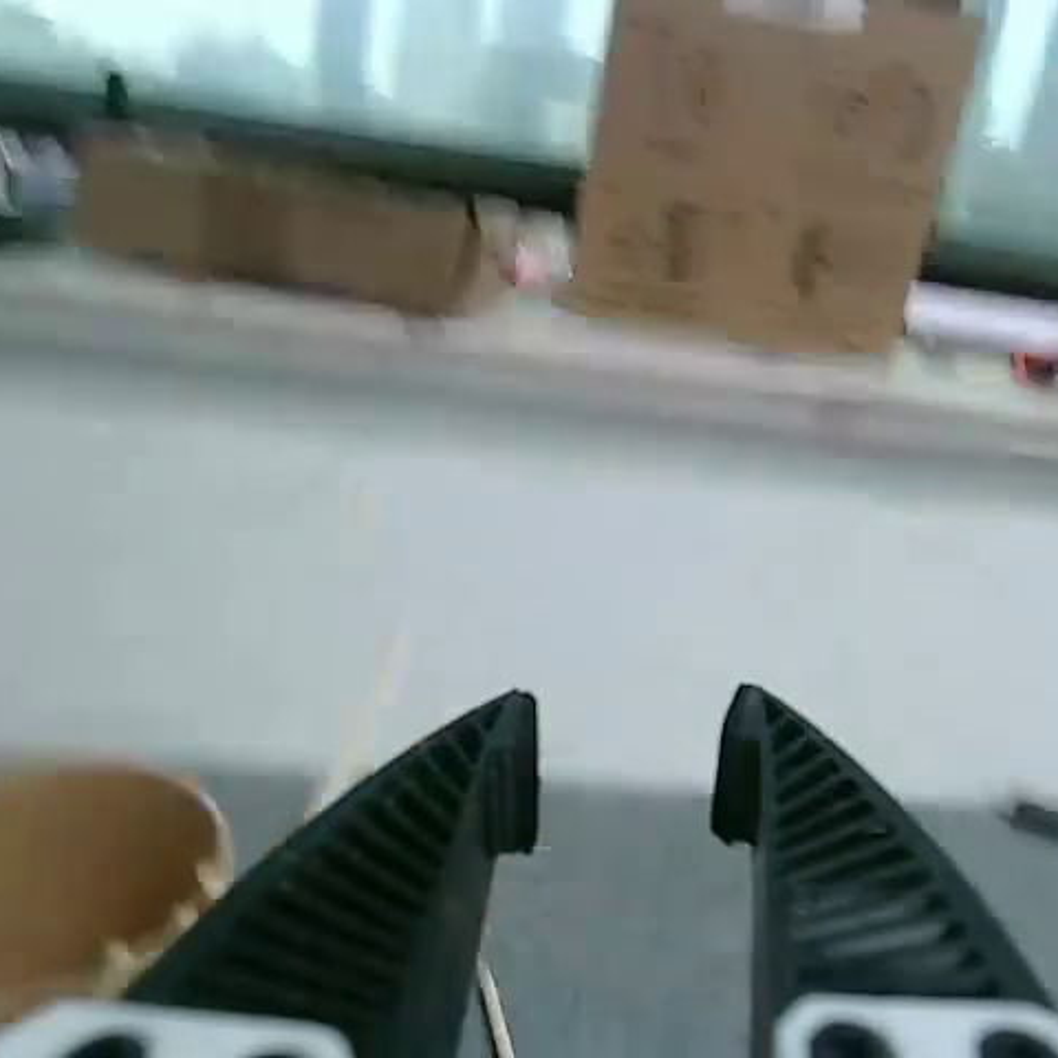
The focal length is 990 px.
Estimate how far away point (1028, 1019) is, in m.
0.072
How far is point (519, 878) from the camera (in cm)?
50.3
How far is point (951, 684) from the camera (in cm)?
57.8
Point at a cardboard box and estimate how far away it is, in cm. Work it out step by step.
Location: (785, 166)
Endpoints: (596, 123), (940, 190)
Size in pixels = √((940 − 596)² + (190 − 123)²) = 350 px
Real size ≈ 16.7 cm
Distance from the camera = focal length × real size ÷ size in pixels = 990 × 16.7 ÷ 350 = 47.2 cm
